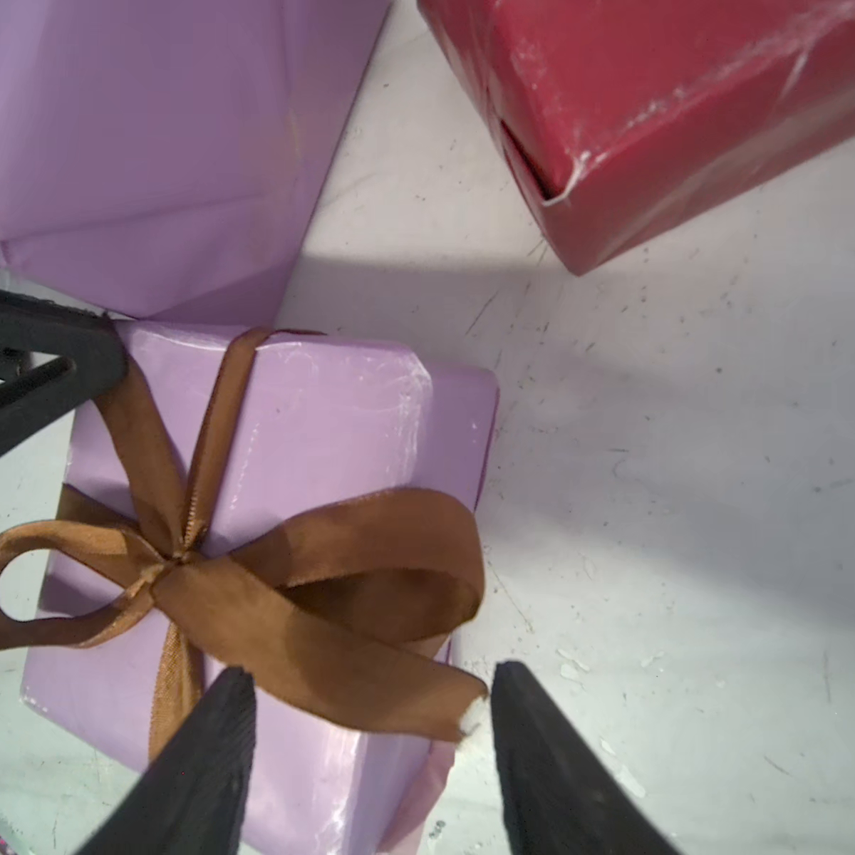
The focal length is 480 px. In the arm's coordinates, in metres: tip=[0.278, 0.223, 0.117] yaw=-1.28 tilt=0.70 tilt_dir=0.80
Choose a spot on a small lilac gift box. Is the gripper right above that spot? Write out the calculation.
Small lilac gift box: at (358, 420)
Going straight down, the gripper lands at: (402, 658)
Offset right in the image ~ -0.013 m
Offset up in the image ~ 0.054 m
Image right, in the arm's axes = (cos(yaw), sin(yaw)) = (cos(-1.28), sin(-1.28)) = (0.287, -0.958)
Image up, in the arm's axes = (-sin(yaw), cos(yaw)) = (0.958, 0.287)
Move = offset right * image right + offset up * image up = -0.013 * (0.287, -0.958) + 0.054 * (0.958, 0.287) = (0.048, 0.028) m
Target = tip + move = (0.278, 0.223) + (0.048, 0.028) = (0.326, 0.251) m
Length of the move = sqrt(0.048**2 + 0.028**2) = 0.056 m
Lined up (within 0.02 m)? 0.056 >= 0.02, so no
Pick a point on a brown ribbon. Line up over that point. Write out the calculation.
Brown ribbon: at (330, 607)
Going straight down, the gripper lands at: (402, 658)
Offset right in the image ~ -0.019 m
Offset up in the image ~ 0.009 m
Image right, in the arm's axes = (cos(yaw), sin(yaw)) = (cos(-1.28), sin(-1.28)) = (0.287, -0.958)
Image up, in the arm's axes = (-sin(yaw), cos(yaw)) = (0.958, 0.287)
Move = offset right * image right + offset up * image up = -0.019 * (0.287, -0.958) + 0.009 * (0.958, 0.287) = (0.003, 0.021) m
Target = tip + move = (0.278, 0.223) + (0.003, 0.021) = (0.281, 0.244) m
Length of the move = sqrt(0.003**2 + 0.021**2) = 0.021 m
Already lined up (within 0.02 m)? 0.021 >= 0.02, so no
